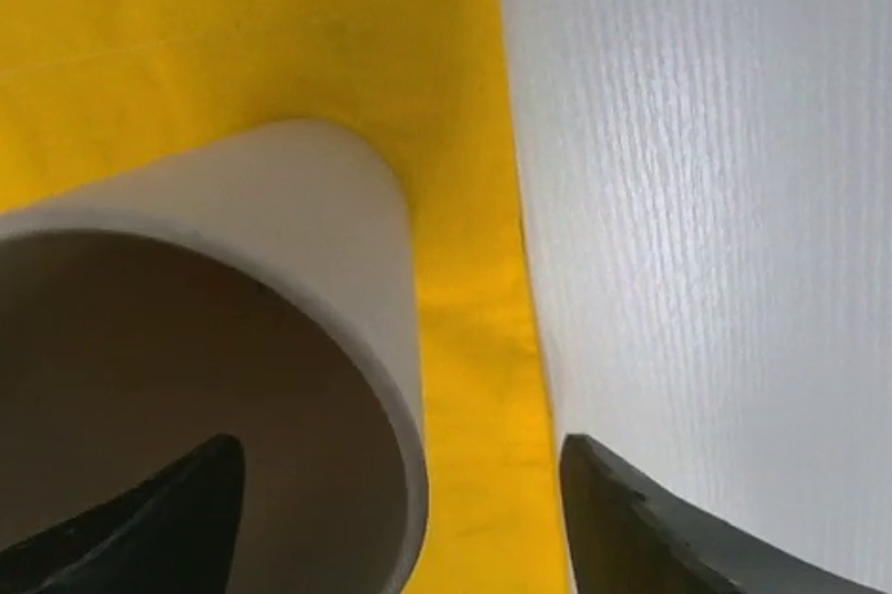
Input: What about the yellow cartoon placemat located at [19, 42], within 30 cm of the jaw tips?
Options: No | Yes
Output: Yes
